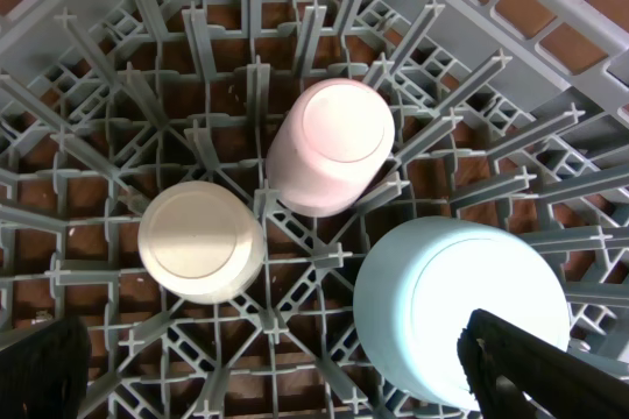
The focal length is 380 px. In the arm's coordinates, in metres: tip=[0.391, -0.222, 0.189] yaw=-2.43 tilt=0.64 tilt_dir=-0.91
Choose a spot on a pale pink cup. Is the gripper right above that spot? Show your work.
Pale pink cup: at (333, 141)
Spot straight below the gripper: (260, 309)
Error right in the image: about 0.036 m
Error up in the image: about 0.091 m
Image right, in the arm's axes = (cos(yaw), sin(yaw)) = (cos(-2.43), sin(-2.43)) = (-0.757, -0.653)
Image up, in the arm's axes = (-sin(yaw), cos(yaw)) = (0.653, -0.757)
Move = error right * image right + error up * image up = 0.036 * (-0.757, -0.653) + 0.091 * (0.653, -0.757) = (0.032, -0.092) m
Goal = tip + move = (0.391, -0.222) + (0.032, -0.092) = (0.423, -0.314) m
Distance to move = sqrt(0.032^2 + (-0.092)^2) = 0.097 m
Lined up (within 0.02 m)? 0.097 >= 0.02, so no
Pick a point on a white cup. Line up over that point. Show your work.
White cup: at (200, 244)
Spot straight below the gripper: (260, 309)
Error right in the image: about -0.032 m
Error up in the image: about 0.035 m
Image right, in the arm's axes = (cos(yaw), sin(yaw)) = (cos(-2.43), sin(-2.43)) = (-0.757, -0.653)
Image up, in the arm's axes = (-sin(yaw), cos(yaw)) = (0.653, -0.757)
Move = error right * image right + error up * image up = -0.032 * (-0.757, -0.653) + 0.035 * (0.653, -0.757) = (0.047, -0.006) m
Goal = tip + move = (0.391, -0.222) + (0.047, -0.006) = (0.438, -0.228) m
Distance to move = sqrt(0.047^2 + (-0.006)^2) = 0.047 m
Already lined up (within 0.02 m)? 0.047 >= 0.02, so no
